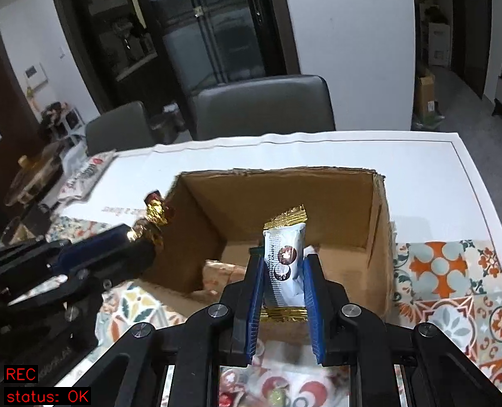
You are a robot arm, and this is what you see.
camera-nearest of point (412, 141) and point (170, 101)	point (412, 141)
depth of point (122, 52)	2.25 m
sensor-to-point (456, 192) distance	0.34 m
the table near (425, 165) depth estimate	0.40 m
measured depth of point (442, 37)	1.95 m
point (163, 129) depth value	2.22 m
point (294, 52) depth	1.08 m
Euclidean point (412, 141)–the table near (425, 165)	0.08 m
